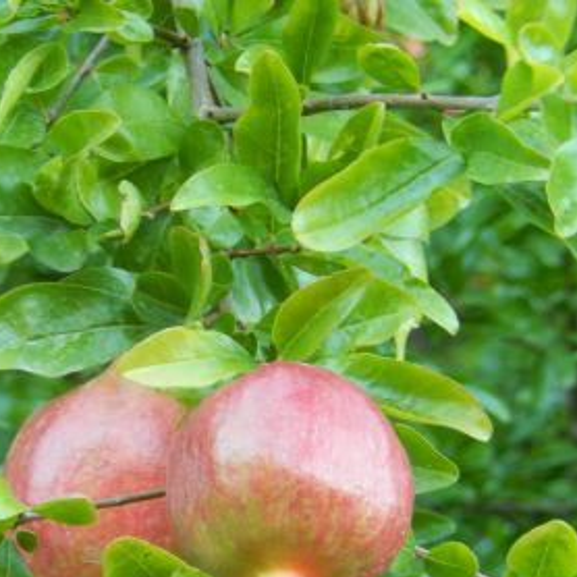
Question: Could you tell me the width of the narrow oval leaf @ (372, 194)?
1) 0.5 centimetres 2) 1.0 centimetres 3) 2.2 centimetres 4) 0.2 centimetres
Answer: 3)

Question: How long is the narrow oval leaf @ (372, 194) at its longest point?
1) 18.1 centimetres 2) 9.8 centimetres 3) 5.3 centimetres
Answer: 3)

